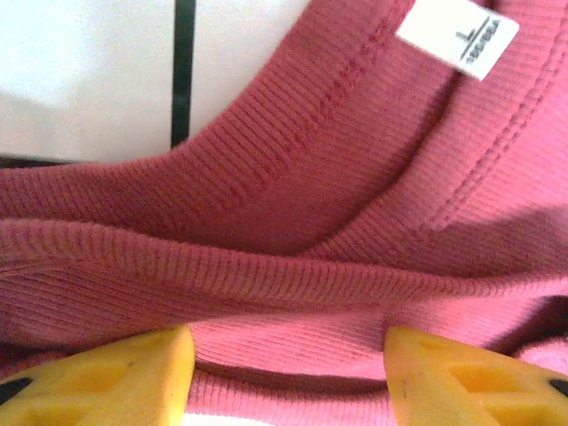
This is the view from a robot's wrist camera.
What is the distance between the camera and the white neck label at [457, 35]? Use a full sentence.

Along the camera's viewing axis, the white neck label at [457, 35] is 7.3 centimeters out.

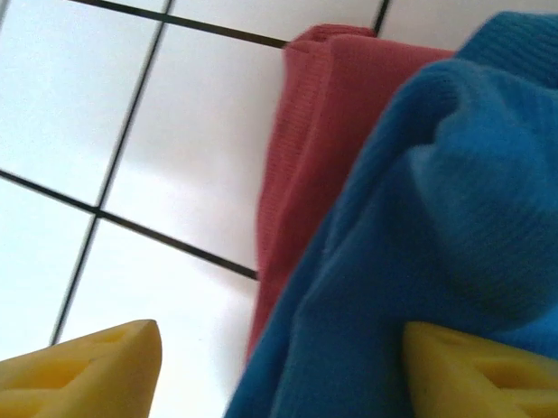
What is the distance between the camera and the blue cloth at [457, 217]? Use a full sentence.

Along the camera's viewing axis, the blue cloth at [457, 217] is 6.7 centimeters out.

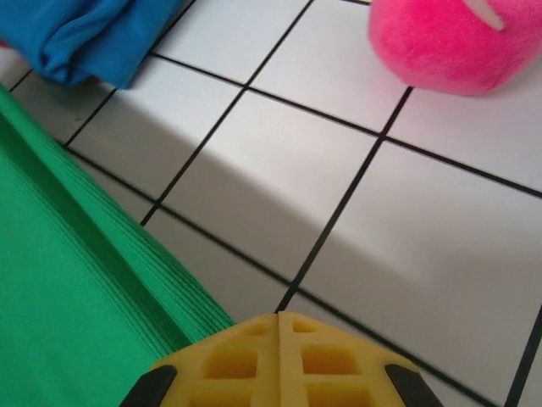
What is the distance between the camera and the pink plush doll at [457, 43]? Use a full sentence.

Along the camera's viewing axis, the pink plush doll at [457, 43] is 15.2 centimeters out.

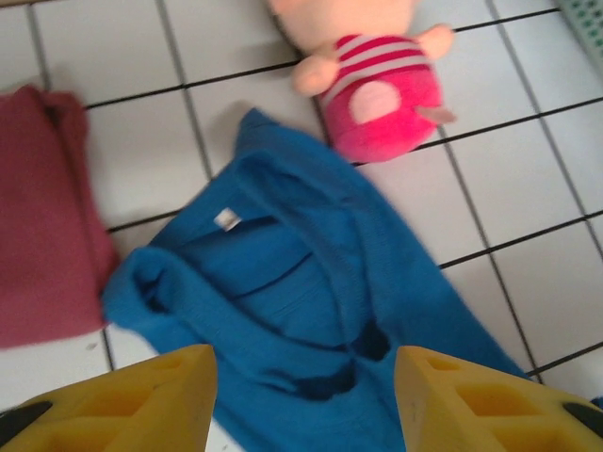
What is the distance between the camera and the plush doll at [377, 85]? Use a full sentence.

Along the camera's viewing axis, the plush doll at [377, 85] is 24.1 centimeters out.

